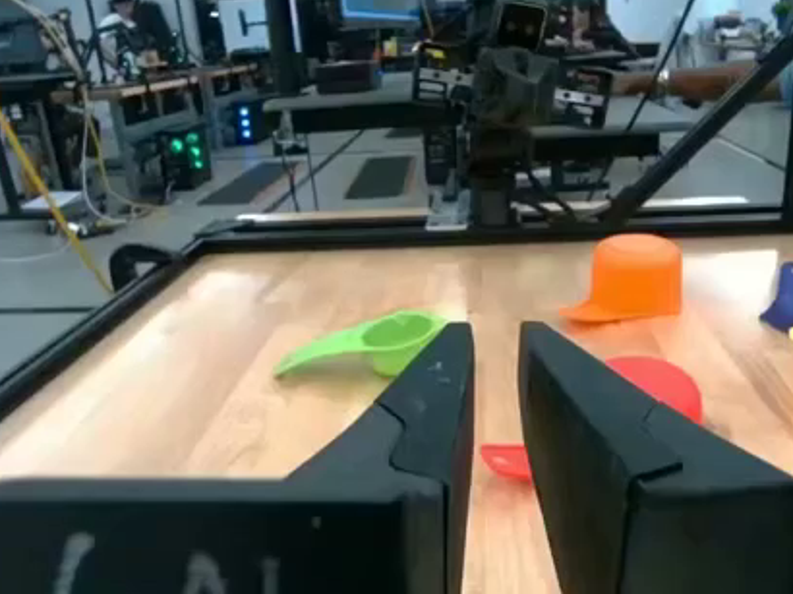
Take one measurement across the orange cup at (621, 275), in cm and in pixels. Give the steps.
Real size ≈ 7.6 cm
Endpoints: (621, 237), (621, 320)
Size in pixels = 320 − 237 = 83 px
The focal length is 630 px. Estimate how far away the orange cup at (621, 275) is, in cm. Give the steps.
Distance = focal length × real size ÷ size in pixels = 630 × 7.6 ÷ 83 = 57.7 cm
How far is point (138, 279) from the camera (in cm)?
67.8
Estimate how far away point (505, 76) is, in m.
0.537
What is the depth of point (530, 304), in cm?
59.5
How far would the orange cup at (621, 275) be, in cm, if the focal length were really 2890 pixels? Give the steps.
Distance = focal length × real size ÷ size in pixels = 2890 × 7.6 ÷ 83 = 264.6 cm
